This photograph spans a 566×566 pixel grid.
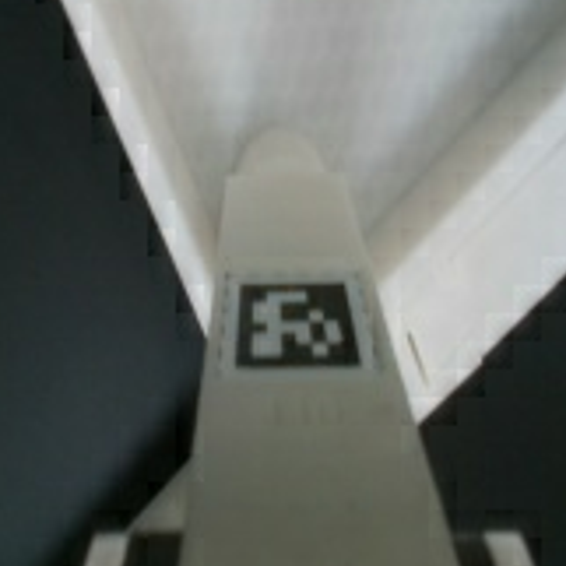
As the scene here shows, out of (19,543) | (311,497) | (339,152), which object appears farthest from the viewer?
(19,543)

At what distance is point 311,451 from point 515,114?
11.6 centimetres

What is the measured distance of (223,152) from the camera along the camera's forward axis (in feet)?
0.577

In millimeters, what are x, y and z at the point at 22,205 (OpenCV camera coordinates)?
(-83, -14, 176)

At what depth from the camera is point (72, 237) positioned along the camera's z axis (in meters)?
0.179

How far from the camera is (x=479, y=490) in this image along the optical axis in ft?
0.676

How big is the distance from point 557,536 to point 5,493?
20.1 cm

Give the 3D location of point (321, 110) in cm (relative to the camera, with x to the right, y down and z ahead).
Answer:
(1.2, -3.1, 17.5)

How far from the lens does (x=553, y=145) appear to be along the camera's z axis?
154mm

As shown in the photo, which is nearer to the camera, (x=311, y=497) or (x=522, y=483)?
(x=311, y=497)

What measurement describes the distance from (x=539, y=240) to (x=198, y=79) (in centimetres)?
10.3

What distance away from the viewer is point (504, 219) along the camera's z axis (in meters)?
0.157

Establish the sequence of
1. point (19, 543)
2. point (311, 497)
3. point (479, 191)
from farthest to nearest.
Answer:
point (19, 543)
point (479, 191)
point (311, 497)

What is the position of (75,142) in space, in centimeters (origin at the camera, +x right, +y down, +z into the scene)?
(-6.5, -2.5, 17.3)

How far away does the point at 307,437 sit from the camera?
7.5 centimetres

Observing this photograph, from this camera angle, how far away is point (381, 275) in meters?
0.162

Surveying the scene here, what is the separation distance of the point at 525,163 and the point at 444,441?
0.069 meters

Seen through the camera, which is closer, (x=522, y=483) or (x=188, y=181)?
(x=188, y=181)

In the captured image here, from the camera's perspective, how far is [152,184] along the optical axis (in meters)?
0.151

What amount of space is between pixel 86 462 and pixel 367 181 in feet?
0.365

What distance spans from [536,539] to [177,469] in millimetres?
134

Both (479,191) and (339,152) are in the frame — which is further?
(339,152)

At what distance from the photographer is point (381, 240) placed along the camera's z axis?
174 millimetres
